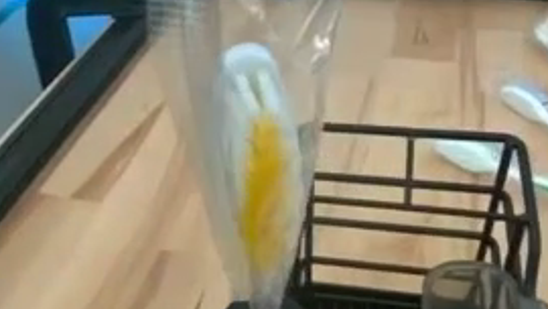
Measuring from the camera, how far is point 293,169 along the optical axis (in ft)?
0.31

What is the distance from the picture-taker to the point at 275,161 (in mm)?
92

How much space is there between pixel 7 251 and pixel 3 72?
205.1 cm

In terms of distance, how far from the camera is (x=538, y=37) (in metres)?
0.48

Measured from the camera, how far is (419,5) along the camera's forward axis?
0.54 meters

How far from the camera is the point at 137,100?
443 millimetres

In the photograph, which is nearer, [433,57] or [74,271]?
[74,271]

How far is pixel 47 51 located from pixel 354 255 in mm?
322

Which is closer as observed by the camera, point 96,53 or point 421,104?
point 421,104

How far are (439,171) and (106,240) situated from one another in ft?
0.61

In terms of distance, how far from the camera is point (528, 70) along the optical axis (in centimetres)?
45.5

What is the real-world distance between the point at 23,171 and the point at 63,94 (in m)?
0.08

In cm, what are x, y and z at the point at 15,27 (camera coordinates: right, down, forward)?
(-99.0, -48.4, 245.5)

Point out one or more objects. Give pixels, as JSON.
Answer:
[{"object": "clear wrapper", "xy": [252, 135]}]

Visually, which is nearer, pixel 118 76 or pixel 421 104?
pixel 421 104

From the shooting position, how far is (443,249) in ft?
1.07

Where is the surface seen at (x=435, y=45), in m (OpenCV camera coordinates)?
(0.112, -0.076, 0.487)

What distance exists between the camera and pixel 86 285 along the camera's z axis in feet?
1.02
